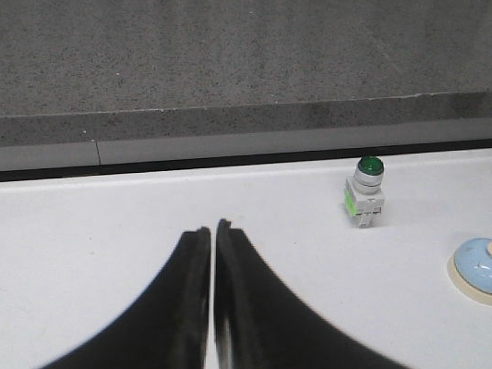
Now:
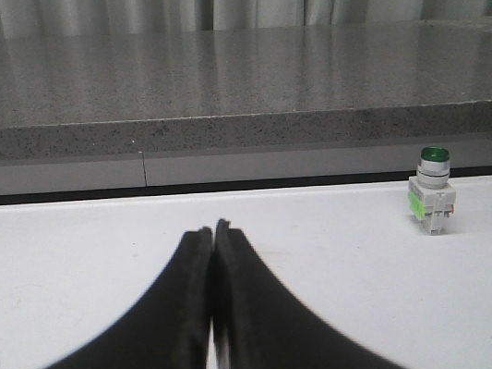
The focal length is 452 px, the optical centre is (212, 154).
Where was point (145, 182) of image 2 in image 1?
[97, 161]
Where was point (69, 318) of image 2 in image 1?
[35, 328]
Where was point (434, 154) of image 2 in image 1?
[370, 168]
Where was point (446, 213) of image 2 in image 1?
[374, 213]
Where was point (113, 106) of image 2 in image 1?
[61, 86]
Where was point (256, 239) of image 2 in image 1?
hidden
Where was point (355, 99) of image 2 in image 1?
[307, 85]
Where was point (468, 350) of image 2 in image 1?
hidden
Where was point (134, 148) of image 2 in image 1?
[86, 137]
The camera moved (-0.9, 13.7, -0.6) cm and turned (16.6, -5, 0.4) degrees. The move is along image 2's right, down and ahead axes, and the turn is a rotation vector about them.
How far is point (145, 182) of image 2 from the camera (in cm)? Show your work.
Match in image 1: (97, 161)
Lens distortion: small
Without the rotation = (97, 161) rotated by (-16.6, 5, -0.4) degrees = (135, 296)
Disparity in y = 296 − 182 = 114 px
Pixels from centre = 296 − 154 = 142 px
Depth = (focal length × move down − pixels from centre × move ahead) ÷ disparity = (452 × 13.7 − 142 × (-0.6)) ÷ 114 = (6192.4 − (-85.2)) ÷ 114 = 6277.6 ÷ 114 = 55.1 cm
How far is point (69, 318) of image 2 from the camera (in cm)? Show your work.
Match in image 1: (35, 328)
Lens distortion: small
Without the rotation = (35, 328) rotated by (-16.6, 5, -0.4) degrees = (55, 495)
Disparity in y = 495 − 318 = 177 px
Pixels from centre = 495 − 154 = 341 px
Depth = (focal length × move down − pixels from centre × move ahead) ÷ disparity = (452 × 13.7 − 341 × (-0.6)) ÷ 177 = (6192.4 − (-204.6)) ÷ 177 = 6397 ÷ 177 = 36.1 cm
